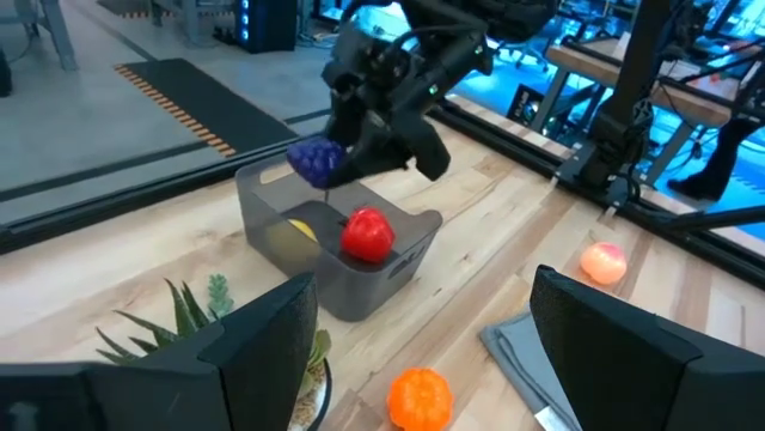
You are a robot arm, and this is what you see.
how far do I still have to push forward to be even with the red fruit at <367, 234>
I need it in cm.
29 centimeters
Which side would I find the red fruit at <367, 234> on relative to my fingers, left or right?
Left
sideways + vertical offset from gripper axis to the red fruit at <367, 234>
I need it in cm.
Left 3 centimeters; down 10 centimeters
